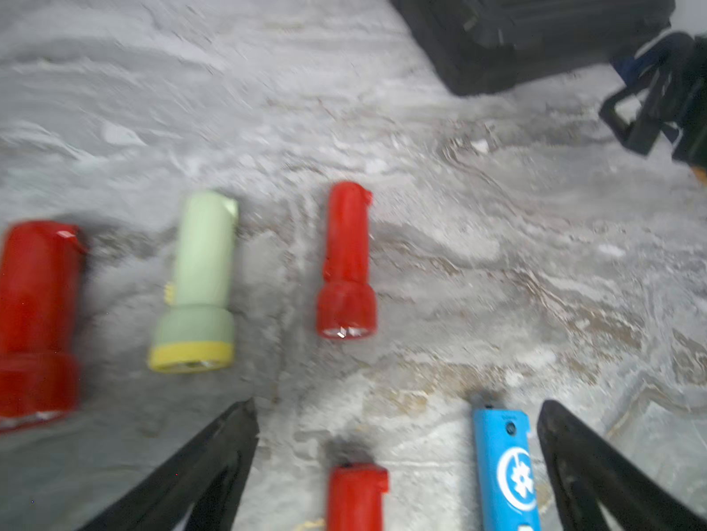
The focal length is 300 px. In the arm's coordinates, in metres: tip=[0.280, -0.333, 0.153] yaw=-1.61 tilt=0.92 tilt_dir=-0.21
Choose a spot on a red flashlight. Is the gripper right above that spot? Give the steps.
Red flashlight: pixel (46, 271)
Going straight down, the gripper lands at: (358, 406)
Offset right in the picture ≈ -0.203 m
Offset up in the picture ≈ 0.074 m
Picture right, in the arm's axes = (cos(yaw), sin(yaw)) = (cos(-1.61), sin(-1.61)) = (-0.039, -0.999)
Picture up, in the arm's axes = (-sin(yaw), cos(yaw)) = (0.999, -0.039)
Move = offset right × picture right + offset up × picture up = -0.203 × (-0.039, -0.999) + 0.074 × (0.999, -0.039) = (0.082, 0.200) m
Target = tip + move = (0.280, -0.333) + (0.082, 0.200) = (0.362, -0.133) m
Distance to move = √(0.082² + 0.200²) = 0.216 m
Lined up (within 0.02 m)? 0.216 ≥ 0.02, so no
